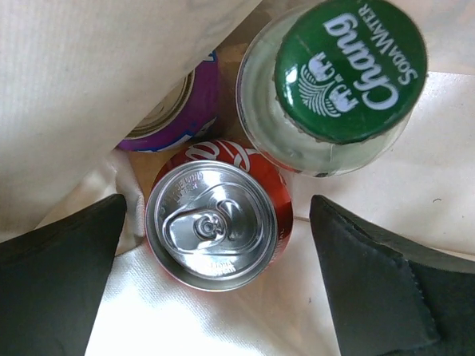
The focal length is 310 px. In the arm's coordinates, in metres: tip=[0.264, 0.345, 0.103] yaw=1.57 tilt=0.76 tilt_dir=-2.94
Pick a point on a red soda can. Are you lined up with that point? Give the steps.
Red soda can: at (218, 227)
Spot straight below the gripper: (216, 203)
Error right in the picture ≈ 0.006 m
Error up in the picture ≈ -0.003 m
Picture right, in the arm's axes = (cos(yaw), sin(yaw)) = (cos(1.57), sin(1.57)) = (0.001, 1.000)
Picture up, in the arm's axes = (-sin(yaw), cos(yaw)) = (-1.000, 0.001)
Move = error right × picture right + error up × picture up = 0.006 × (0.001, 1.000) + (-0.003) × (-1.000, 0.001) = (0.003, 0.006) m
Goal = tip + move = (0.264, 0.345) + (0.003, 0.006) = (0.267, 0.351) m
Distance to move = √(0.003² + 0.006²) = 0.007 m
Lined up (within 0.02 m)? 0.007 < 0.02, so yes
